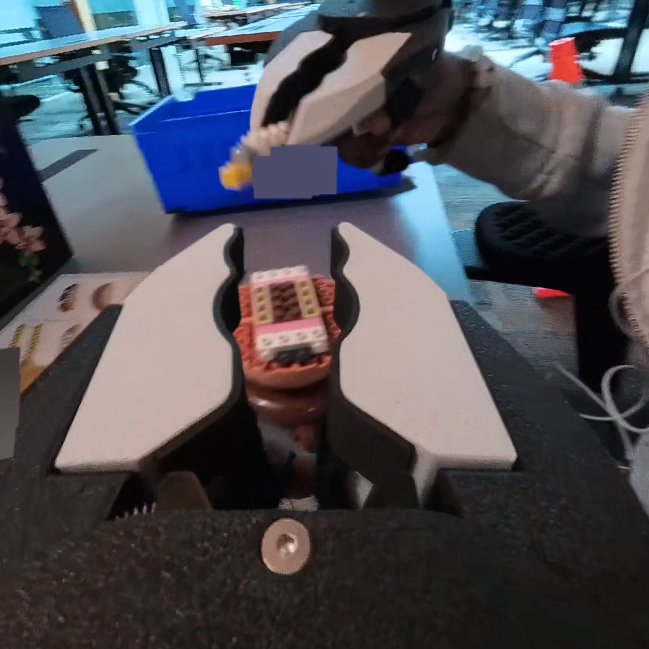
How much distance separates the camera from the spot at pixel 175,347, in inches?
Approx. 3.2 in.

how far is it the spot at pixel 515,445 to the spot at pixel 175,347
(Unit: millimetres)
Approx. 61 mm.

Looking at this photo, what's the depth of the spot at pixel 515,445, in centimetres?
Approx. 7.1 cm.

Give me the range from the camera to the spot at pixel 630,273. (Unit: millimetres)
Approx. 228 mm.

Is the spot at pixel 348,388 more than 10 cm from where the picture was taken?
No.

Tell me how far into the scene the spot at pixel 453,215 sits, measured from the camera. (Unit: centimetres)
Approx. 184.6 cm.

